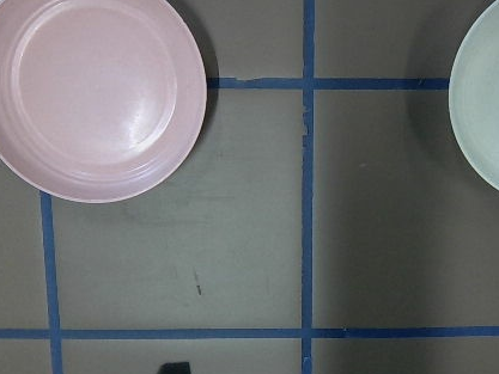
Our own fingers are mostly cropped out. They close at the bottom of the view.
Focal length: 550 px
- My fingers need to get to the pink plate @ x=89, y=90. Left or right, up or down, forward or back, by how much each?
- 21.6 cm left, 9.3 cm up and 34.6 cm forward
